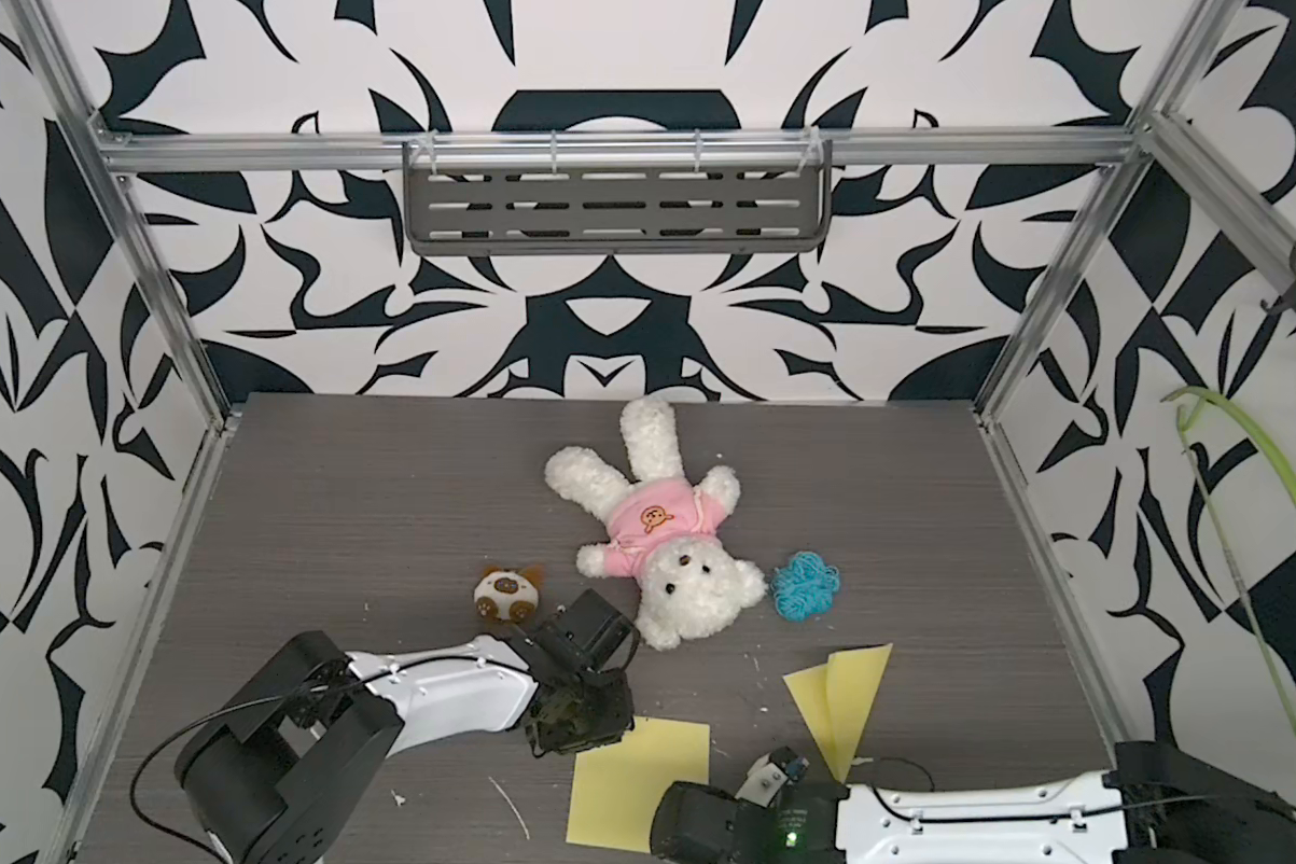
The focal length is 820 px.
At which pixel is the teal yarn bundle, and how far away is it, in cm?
(805, 589), 100.0 cm
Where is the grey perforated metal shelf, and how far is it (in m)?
(551, 194), 0.955 m
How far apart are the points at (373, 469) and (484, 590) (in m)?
0.33
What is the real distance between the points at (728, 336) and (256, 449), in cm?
71.5
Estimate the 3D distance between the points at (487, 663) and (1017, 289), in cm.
93.9
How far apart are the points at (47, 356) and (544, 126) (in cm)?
60.4
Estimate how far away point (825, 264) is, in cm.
109.5
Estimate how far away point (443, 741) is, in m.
0.58
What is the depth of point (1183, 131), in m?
0.89
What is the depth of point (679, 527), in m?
0.98
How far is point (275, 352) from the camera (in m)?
1.19
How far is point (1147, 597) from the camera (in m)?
0.95
